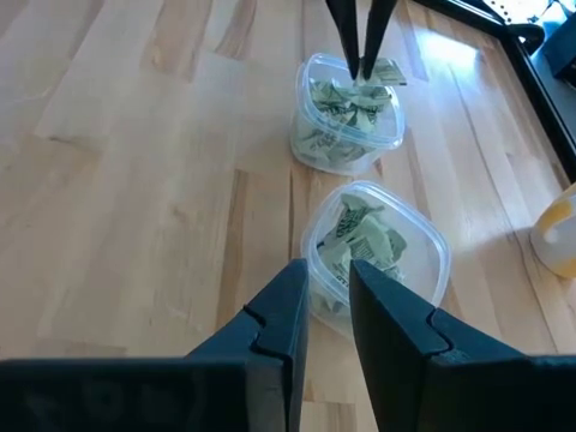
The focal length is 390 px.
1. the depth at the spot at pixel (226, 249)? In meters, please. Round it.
0.26 meters
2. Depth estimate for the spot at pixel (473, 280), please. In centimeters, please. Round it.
32 centimeters
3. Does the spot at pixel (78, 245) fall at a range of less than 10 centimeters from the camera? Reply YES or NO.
NO
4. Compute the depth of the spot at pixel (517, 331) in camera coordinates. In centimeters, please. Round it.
31 centimeters
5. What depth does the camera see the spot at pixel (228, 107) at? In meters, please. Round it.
0.33 meters
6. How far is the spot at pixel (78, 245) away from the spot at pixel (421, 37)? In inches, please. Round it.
20 inches
